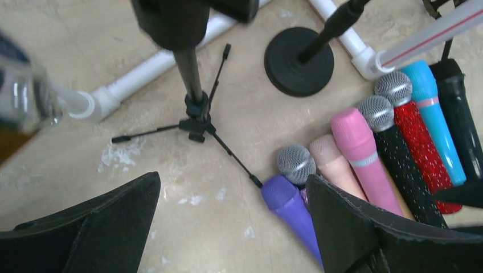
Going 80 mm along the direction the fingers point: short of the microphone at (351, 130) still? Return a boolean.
true
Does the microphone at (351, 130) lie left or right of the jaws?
right
